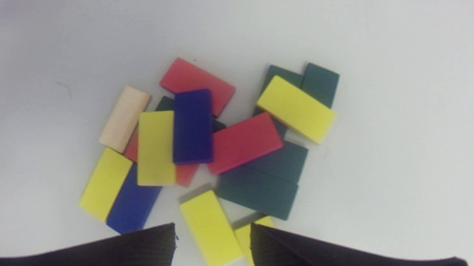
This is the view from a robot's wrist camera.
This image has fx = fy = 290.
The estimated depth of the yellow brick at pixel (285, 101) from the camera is 6.1 inches.
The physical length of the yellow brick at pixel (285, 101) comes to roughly 1.7 inches.
